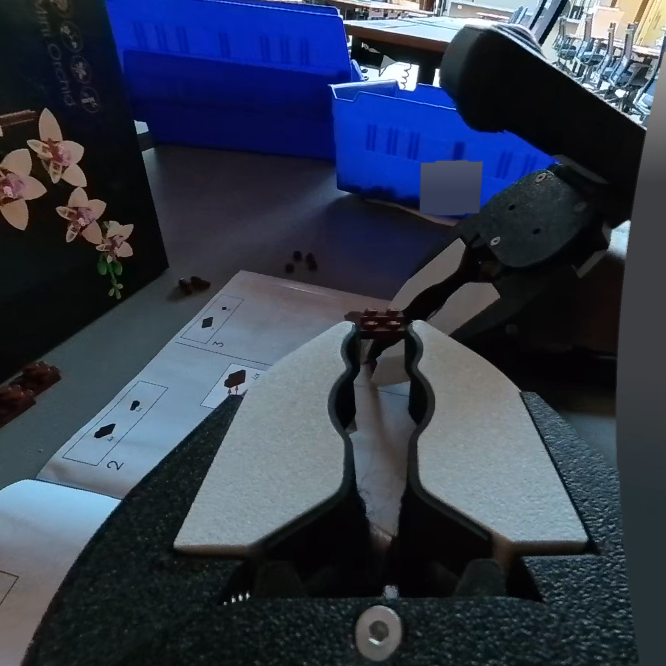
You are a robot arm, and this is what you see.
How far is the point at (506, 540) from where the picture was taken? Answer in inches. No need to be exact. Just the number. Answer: 2
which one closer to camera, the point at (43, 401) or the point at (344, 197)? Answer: point at (43, 401)
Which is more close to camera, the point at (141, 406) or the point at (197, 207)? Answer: point at (141, 406)
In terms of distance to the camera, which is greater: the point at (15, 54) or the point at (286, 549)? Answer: point at (15, 54)
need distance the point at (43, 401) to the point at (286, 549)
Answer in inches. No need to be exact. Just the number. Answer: 8
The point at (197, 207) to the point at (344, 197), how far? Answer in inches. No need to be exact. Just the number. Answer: 6
